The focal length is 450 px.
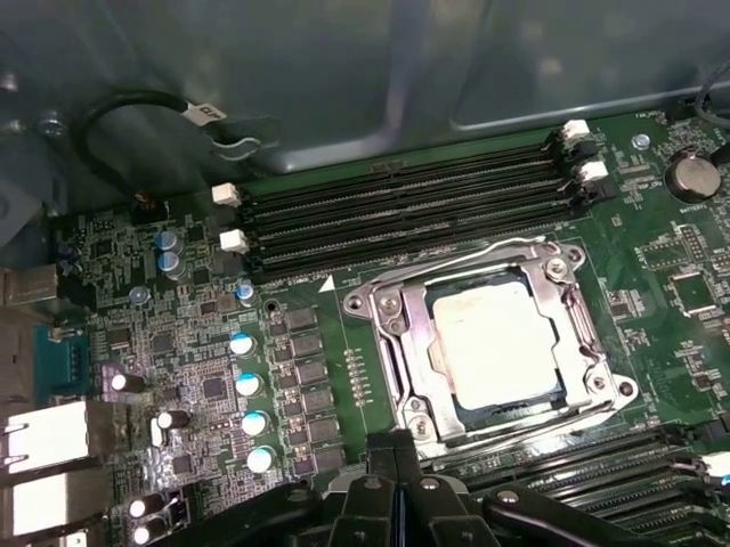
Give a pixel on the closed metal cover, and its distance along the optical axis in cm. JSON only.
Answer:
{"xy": [416, 317], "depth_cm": 17.2}

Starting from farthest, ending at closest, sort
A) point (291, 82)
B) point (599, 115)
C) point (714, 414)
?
point (599, 115) > point (714, 414) > point (291, 82)

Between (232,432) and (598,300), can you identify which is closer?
(232,432)

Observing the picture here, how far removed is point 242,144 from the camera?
0.17m

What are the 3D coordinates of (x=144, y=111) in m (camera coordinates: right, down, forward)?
(-0.070, -0.054, 0.144)

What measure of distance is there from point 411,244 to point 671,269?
0.11 metres

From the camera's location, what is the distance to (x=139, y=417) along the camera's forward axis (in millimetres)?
163

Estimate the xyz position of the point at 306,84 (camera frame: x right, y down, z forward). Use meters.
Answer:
(-0.019, -0.067, 0.155)

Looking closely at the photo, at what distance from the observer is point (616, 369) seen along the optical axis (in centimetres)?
17.6

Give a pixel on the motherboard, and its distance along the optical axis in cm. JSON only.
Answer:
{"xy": [172, 343], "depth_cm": 17.2}

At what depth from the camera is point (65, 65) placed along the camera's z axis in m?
0.12

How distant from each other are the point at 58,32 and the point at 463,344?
0.509 ft

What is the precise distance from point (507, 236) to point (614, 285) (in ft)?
0.16

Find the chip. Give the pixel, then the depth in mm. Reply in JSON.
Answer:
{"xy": [499, 337], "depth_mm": 170}

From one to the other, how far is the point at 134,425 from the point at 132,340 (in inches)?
1.25

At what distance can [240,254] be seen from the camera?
0.17 metres

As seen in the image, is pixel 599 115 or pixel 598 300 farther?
pixel 599 115

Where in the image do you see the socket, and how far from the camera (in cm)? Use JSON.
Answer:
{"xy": [413, 386], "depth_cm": 16.6}

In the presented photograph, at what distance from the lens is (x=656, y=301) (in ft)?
0.61

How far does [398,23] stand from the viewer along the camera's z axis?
13.8 centimetres

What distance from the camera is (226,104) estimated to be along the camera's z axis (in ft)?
0.51
